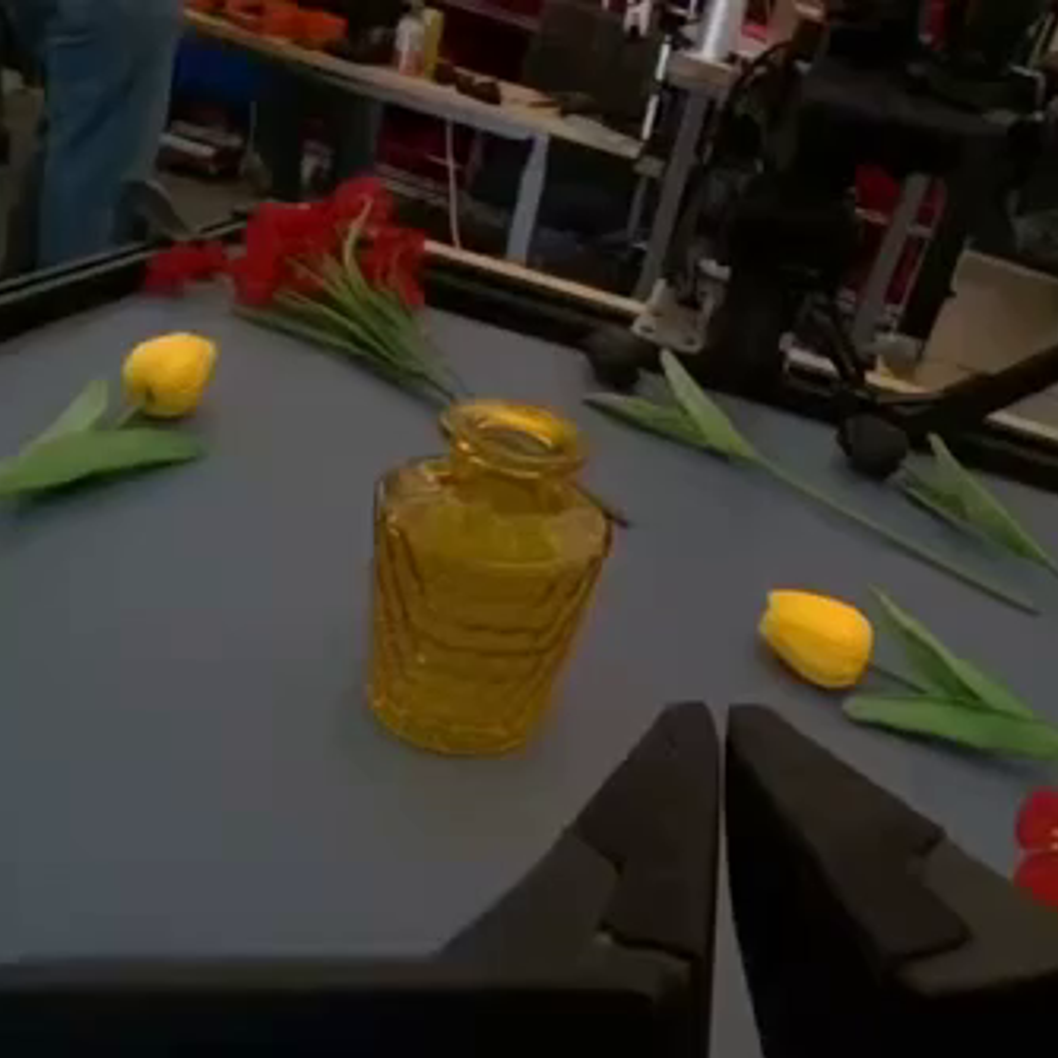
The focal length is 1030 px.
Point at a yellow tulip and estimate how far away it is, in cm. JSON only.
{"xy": [812, 628], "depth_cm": 41.0}
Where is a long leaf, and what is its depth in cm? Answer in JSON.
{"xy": [68, 460], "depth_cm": 40.3}
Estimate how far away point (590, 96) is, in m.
2.942
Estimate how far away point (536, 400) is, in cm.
62.5
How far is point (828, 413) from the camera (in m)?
0.732
